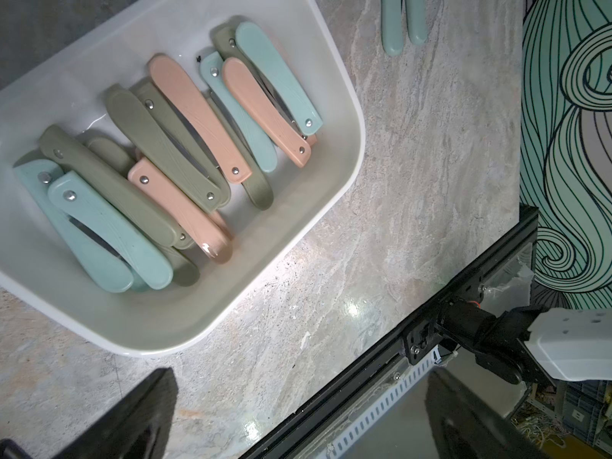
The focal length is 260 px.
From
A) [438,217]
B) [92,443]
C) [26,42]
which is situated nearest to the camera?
[92,443]

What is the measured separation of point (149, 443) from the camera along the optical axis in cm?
7.9

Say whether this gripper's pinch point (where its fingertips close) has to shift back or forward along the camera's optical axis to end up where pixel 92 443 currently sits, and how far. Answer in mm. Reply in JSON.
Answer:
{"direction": "back", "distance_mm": 35}

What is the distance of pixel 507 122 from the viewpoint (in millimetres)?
442

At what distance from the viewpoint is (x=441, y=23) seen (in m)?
0.33

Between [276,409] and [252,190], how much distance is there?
0.832 feet

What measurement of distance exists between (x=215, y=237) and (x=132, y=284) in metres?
0.07

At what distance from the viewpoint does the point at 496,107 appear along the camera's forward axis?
16.51 inches

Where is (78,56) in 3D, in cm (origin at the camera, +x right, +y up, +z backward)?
(-11.6, 8.2, -12.8)

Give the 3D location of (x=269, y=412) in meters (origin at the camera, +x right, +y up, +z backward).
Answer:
(-0.045, -0.209, -0.310)

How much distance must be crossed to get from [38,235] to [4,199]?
26 mm

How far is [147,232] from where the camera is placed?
0.19m

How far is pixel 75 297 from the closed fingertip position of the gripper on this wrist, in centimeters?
15.8

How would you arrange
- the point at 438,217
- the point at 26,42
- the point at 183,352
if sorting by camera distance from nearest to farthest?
the point at 26,42
the point at 183,352
the point at 438,217

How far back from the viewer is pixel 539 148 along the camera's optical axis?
515 millimetres

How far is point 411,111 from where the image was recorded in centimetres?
33.3

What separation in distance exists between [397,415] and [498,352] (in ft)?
0.65

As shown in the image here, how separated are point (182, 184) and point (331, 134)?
13.6 centimetres

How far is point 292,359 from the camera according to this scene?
0.31 metres

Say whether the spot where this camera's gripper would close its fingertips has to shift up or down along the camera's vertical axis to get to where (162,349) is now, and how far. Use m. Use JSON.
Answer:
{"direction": "down", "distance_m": 0.025}

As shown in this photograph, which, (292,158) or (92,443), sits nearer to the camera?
(92,443)

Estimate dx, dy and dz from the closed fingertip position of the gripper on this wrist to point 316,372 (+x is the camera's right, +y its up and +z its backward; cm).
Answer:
(1.7, -12.4, -24.2)

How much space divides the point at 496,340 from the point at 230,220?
38.3 centimetres

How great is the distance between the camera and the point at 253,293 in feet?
0.89

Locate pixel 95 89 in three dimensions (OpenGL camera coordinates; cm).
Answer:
(-14.5, 9.0, -17.4)

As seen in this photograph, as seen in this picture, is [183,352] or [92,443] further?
[183,352]
